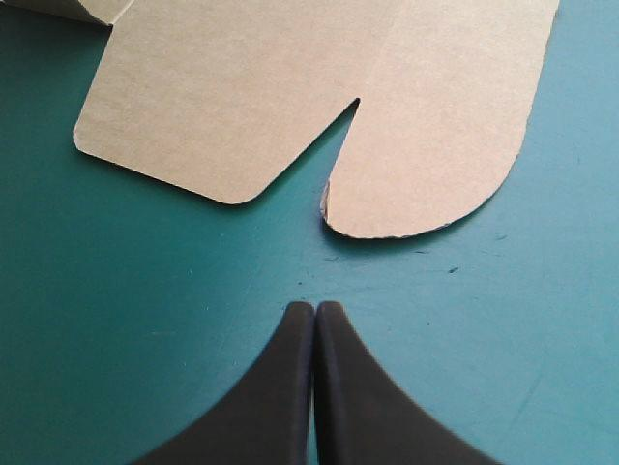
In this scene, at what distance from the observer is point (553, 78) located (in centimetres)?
30.4

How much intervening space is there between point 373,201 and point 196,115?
0.120 metres

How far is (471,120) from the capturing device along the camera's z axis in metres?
0.286

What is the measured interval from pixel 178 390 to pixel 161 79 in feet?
0.619

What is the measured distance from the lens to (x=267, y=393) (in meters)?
0.078

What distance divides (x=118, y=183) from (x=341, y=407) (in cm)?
23.4

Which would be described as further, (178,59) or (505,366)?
(178,59)

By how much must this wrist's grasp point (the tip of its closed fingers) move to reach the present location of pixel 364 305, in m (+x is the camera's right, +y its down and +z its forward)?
(0.026, 0.015, 0.116)

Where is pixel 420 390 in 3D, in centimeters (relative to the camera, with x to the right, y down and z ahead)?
(5.1, 8.2, 21.9)

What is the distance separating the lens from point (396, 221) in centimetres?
25.6

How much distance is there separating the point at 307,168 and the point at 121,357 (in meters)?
0.138

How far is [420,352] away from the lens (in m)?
0.227

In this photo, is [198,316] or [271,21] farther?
[271,21]

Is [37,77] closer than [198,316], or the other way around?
[198,316]

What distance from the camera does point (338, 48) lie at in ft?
1.033

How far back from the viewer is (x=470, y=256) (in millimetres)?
249

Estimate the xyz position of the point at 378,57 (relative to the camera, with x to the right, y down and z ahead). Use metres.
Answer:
(0.045, -0.098, 0.310)

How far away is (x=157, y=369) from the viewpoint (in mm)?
227

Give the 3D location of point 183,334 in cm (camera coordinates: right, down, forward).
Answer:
(-6.1, 6.1, 23.4)

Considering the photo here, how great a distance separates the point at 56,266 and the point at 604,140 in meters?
0.313

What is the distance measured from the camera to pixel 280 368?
86 millimetres

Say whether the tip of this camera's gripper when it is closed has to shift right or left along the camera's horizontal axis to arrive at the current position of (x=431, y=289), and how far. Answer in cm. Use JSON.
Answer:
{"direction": "right", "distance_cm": 6.1}

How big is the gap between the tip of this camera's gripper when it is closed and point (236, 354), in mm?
119

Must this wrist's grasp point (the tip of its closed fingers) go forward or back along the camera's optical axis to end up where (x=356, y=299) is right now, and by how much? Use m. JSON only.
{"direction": "forward", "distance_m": 0.117}

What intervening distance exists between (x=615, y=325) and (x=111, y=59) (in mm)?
325
